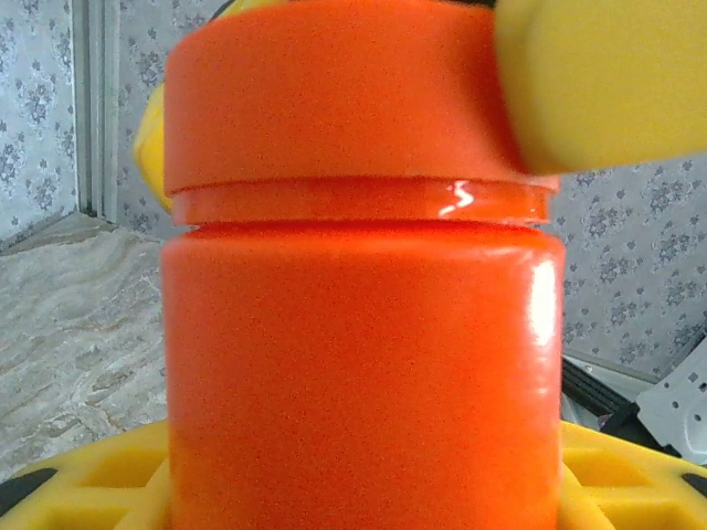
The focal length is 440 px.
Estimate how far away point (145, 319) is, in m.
0.522
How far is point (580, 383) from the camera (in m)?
0.641
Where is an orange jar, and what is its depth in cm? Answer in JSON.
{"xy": [361, 287], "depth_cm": 4.5}
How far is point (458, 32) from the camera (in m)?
0.043
